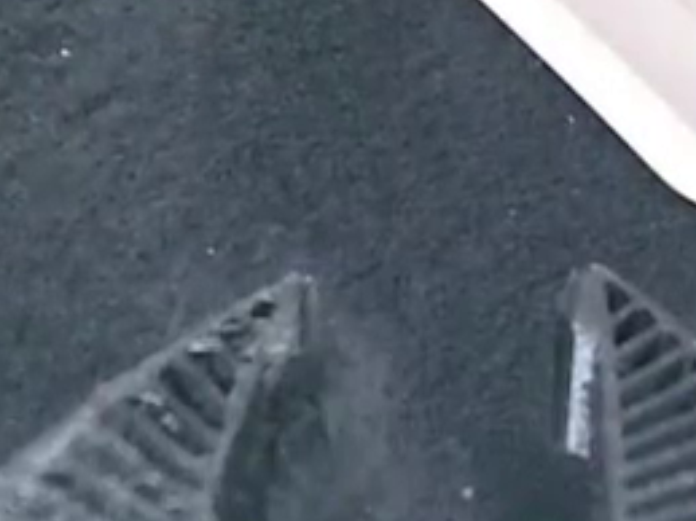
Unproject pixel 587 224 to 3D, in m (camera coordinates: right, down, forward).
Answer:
(0.036, -0.005, 0.181)

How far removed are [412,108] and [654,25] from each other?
3.8 centimetres

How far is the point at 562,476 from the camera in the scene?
0.17 m

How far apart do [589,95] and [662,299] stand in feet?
0.11

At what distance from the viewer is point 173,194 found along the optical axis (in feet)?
0.59

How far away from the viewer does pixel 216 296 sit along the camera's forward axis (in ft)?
0.58

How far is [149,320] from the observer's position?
0.18 metres

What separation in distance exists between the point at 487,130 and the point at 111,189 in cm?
5.7

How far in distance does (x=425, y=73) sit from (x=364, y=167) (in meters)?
0.02

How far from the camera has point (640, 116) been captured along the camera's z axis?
0.618ft

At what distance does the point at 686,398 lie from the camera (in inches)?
4.48

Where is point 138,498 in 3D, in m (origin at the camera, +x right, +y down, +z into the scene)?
(-0.017, 0.019, 0.102)

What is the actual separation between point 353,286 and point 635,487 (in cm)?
7.9

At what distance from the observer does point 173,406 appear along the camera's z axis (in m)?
0.11

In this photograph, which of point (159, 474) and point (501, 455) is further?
point (501, 455)

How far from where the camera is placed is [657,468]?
10.5 cm

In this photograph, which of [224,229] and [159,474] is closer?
[159,474]

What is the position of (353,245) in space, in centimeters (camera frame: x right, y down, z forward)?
(0.1, -0.2, 17.9)

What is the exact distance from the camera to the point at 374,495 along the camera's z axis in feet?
0.56
